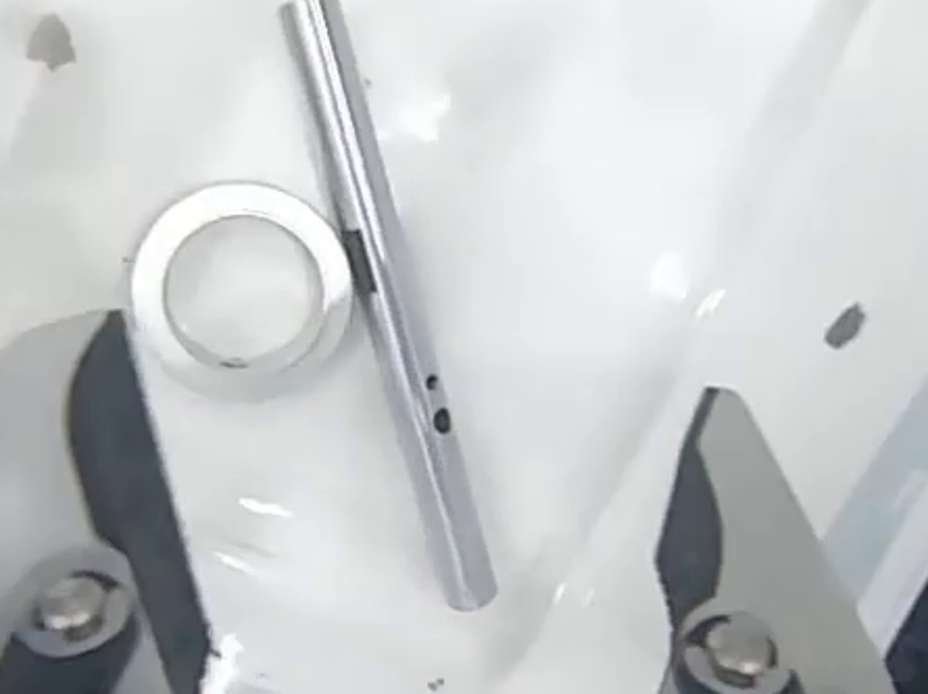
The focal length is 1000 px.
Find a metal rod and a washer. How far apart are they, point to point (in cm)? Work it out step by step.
Metal rod: at (318, 34), depth ≈ 23.4 cm
Washer: at (224, 203), depth ≈ 23.8 cm
Offset across the image ≈ 4.5 cm
Depth offset = 23.8 − 23.4 = 0.4 cm
Distance = √(offset across the image² + depth offset²) = √(4.5² + 0.4²) = 4.5 cm
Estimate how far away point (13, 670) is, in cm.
8.9
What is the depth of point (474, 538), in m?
0.267
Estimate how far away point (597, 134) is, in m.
0.256
